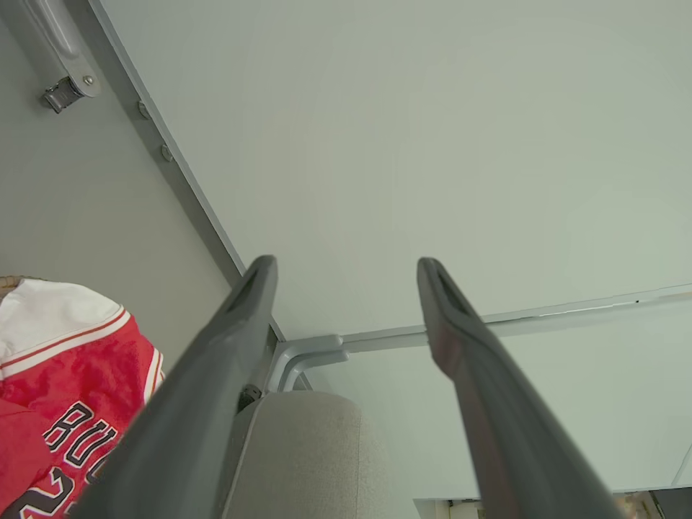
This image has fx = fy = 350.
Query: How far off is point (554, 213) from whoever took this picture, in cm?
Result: 69.4 cm
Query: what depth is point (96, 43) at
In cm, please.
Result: 59.8 cm
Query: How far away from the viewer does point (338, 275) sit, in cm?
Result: 83.8 cm
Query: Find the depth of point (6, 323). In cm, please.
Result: 31.0 cm
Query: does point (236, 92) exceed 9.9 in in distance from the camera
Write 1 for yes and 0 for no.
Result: 1
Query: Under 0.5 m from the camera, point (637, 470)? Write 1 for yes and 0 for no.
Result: 0
